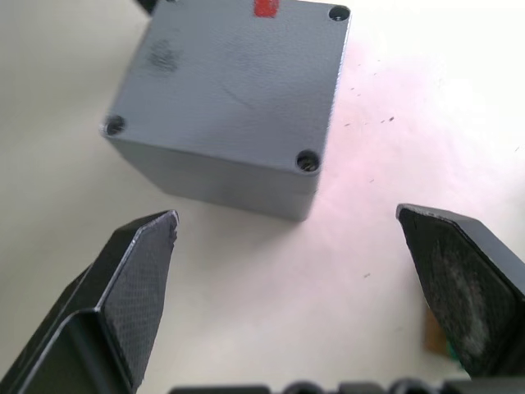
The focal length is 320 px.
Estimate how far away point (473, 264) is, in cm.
6.7
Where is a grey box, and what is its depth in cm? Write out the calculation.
Location: (221, 111)
Opposite edges: (127, 73), (330, 115)
Span in the image = √((330 - 127)² + (115 - 73)²) = 207 px
Actual span ≈ 7.4 cm
Depth = focal length · actual span / span in the image = 320 · 7.4 / 207 = 11.4 cm
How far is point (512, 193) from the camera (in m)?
0.148
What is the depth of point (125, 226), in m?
0.080
